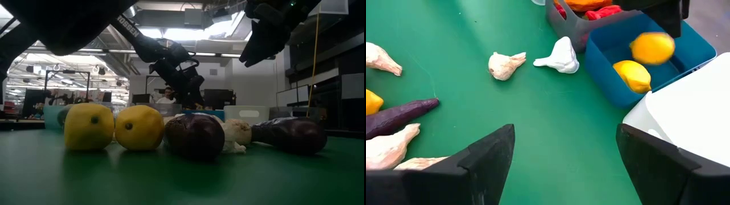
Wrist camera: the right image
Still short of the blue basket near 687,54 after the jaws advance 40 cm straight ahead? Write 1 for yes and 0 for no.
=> 0
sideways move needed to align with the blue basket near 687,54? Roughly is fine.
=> Right: 25 cm
